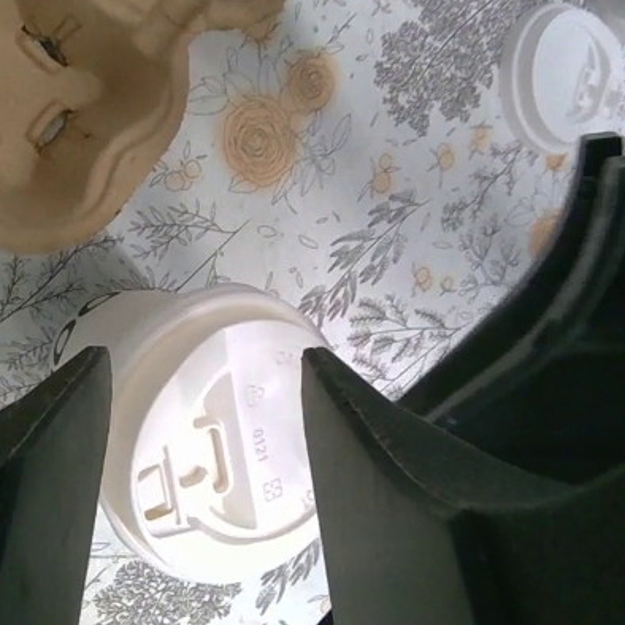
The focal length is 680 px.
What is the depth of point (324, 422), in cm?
11.7
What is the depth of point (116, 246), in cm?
30.1
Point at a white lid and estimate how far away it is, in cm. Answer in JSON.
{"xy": [563, 51], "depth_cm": 39.5}
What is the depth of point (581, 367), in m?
0.161
